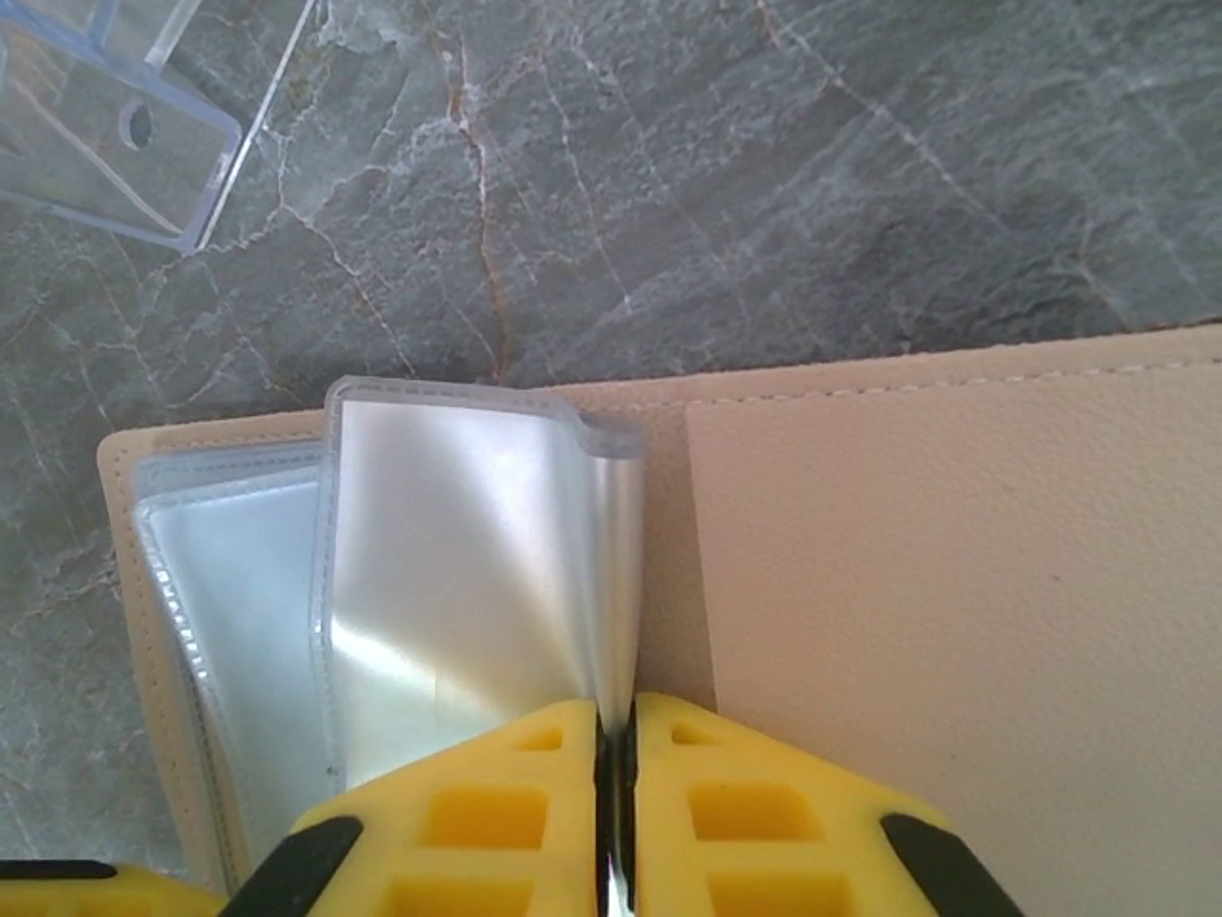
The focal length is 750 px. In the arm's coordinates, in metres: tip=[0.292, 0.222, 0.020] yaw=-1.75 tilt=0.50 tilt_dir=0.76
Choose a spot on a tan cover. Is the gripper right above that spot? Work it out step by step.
Tan cover: pixel (917, 575)
Going straight down, the gripper lands at: (639, 711)
Error right in the picture ≈ 0.032 m
Error up in the picture ≈ 0.023 m
Picture right, in the arm's axes = (cos(yaw), sin(yaw)) = (cos(-1.75), sin(-1.75)) = (-0.178, -0.984)
Picture up, in the arm's axes = (-sin(yaw), cos(yaw)) = (0.984, -0.178)
Move = error right · picture right + error up · picture up = 0.032 · (-0.178, -0.984) + 0.023 · (0.984, -0.178) = (0.017, -0.036) m
New position = tip + move = (0.292, 0.222) + (0.017, -0.036) = (0.309, 0.186) m
Distance to move = √(0.017² + (-0.036)²) = 0.040 m
Lined up (within 0.02 m)? 0.040 ≥ 0.02, so no
